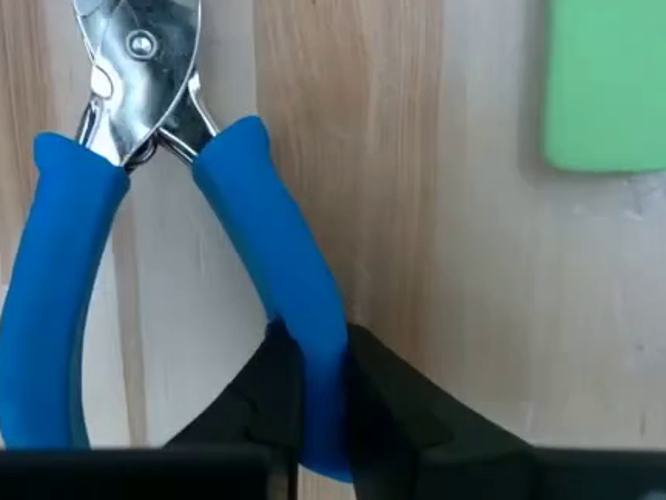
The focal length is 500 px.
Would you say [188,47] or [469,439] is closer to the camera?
[469,439]

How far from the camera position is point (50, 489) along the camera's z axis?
3.3 cm

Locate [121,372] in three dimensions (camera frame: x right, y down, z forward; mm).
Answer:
(-52, 30, 118)

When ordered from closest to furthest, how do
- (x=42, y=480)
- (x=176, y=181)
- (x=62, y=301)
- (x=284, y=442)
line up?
(x=42, y=480) < (x=284, y=442) < (x=62, y=301) < (x=176, y=181)

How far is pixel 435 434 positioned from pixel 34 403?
0.064 metres

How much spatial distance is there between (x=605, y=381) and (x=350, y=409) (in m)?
0.044

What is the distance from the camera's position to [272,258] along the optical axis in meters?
0.088

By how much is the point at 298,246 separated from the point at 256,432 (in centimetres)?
3.7

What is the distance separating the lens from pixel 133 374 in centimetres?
11.7

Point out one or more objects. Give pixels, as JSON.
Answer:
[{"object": "light-green block", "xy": [631, 77]}]

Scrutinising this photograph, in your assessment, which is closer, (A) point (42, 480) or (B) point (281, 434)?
(A) point (42, 480)

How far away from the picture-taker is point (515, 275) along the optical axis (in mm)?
94

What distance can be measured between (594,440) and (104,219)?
0.298 feet

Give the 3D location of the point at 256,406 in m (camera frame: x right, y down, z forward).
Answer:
(-0.011, 0.022, 0.068)

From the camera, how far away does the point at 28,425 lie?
0.077 meters

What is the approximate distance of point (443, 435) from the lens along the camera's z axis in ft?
0.205

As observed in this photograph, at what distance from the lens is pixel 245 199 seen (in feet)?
0.286

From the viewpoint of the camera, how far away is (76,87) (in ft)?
0.348
